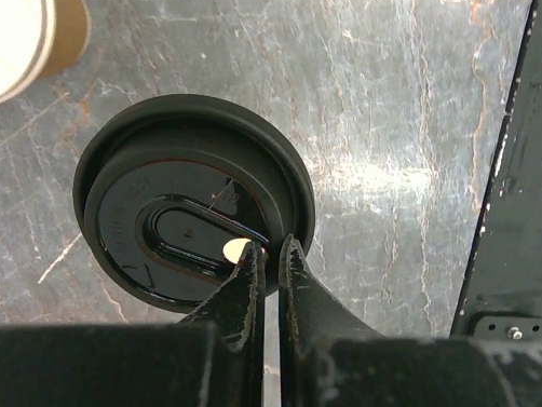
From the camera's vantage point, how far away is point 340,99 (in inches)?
11.50

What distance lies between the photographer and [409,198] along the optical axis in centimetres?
31.9

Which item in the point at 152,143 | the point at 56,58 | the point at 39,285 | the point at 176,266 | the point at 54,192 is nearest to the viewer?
the point at 152,143

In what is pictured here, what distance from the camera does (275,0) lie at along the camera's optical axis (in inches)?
10.59

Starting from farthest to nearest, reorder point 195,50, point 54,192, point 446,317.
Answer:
point 446,317 > point 54,192 > point 195,50

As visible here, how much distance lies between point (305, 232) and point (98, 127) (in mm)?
195

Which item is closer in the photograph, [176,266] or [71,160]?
[176,266]

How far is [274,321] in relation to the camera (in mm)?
81

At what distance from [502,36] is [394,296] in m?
0.210

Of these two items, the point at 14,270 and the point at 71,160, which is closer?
the point at 71,160

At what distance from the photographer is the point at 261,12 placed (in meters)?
0.271

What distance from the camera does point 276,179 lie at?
139 millimetres

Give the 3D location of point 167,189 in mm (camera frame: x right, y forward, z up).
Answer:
(-33, 138, 5)

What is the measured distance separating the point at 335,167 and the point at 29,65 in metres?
0.200

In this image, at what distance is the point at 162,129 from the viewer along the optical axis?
5.27 inches

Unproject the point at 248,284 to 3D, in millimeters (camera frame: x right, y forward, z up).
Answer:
(-5, 103, -19)

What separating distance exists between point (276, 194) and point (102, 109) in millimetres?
195

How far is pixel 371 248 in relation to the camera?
0.331 meters

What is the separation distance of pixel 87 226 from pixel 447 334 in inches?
12.67

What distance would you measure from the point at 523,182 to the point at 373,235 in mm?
123

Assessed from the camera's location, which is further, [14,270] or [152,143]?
[14,270]

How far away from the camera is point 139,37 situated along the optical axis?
0.887 ft

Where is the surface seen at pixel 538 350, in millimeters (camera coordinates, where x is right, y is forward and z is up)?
(22, 34, -12)
